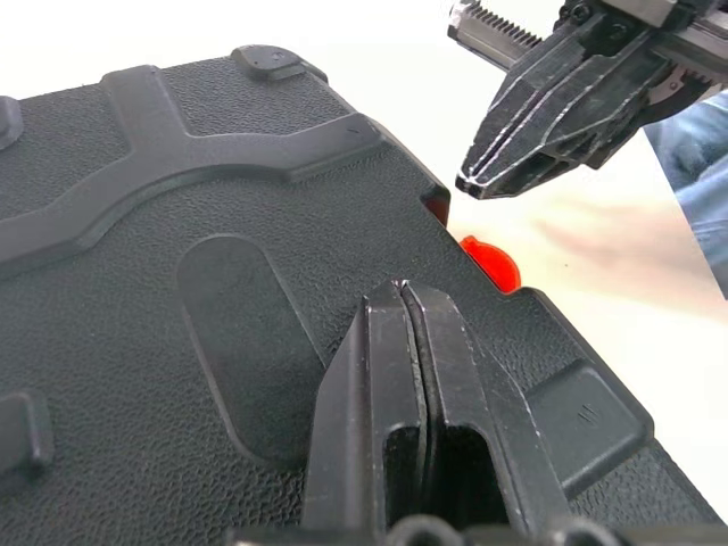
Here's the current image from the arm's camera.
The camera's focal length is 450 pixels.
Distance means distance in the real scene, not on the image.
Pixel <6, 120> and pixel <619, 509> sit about 0.184 metres from each other.
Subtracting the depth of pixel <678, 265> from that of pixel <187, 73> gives -0.037 metres.
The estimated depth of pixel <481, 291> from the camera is 0.105 metres.
